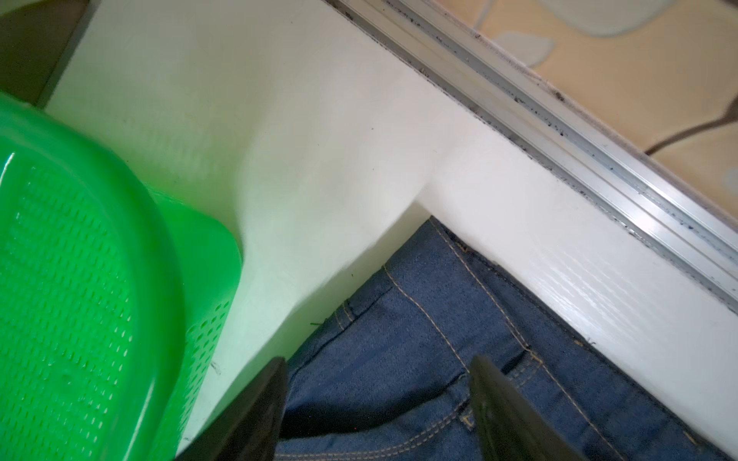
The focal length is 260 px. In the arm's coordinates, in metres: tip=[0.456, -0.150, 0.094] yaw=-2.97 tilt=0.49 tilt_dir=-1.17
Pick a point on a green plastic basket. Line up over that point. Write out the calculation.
Green plastic basket: at (80, 279)
Where the gripper would land: (386, 313)
Gap right in the picture ≈ -0.226 m
Gap up in the picture ≈ 0.013 m
Picture right, in the arm's axes = (cos(yaw), sin(yaw)) = (cos(-2.97), sin(-2.97)) = (-0.985, -0.171)
Picture up, in the arm's axes = (-sin(yaw), cos(yaw)) = (0.171, -0.985)
Move = gap right × picture right + gap up × picture up = -0.226 × (-0.985, -0.171) + 0.013 × (0.171, -0.985) = (0.225, 0.026) m
Target = tip + move = (0.456, -0.150) + (0.225, 0.026) = (0.681, -0.124) m
Distance to move = √(0.225² + 0.026²) = 0.226 m
Lined up before the move (within 0.02 m)? 0.226 ≥ 0.02, so no
